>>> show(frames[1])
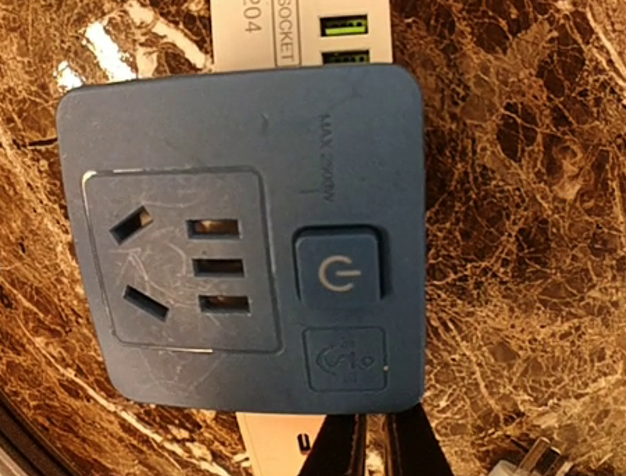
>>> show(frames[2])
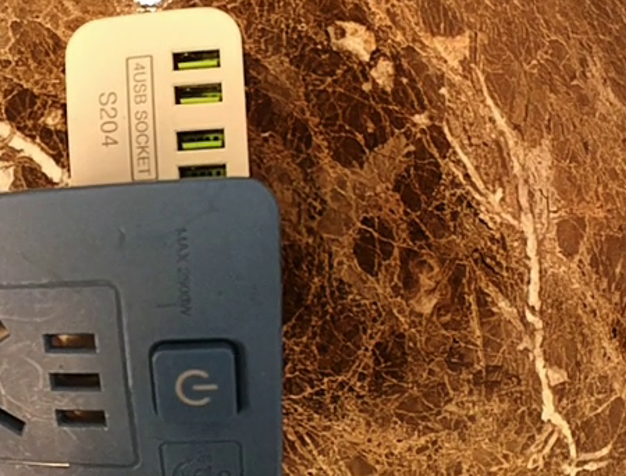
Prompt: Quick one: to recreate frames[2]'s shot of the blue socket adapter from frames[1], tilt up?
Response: yes

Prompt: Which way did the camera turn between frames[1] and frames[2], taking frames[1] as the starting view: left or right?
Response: right

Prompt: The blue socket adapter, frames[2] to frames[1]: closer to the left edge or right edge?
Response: right edge

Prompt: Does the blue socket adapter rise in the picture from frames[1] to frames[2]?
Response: no

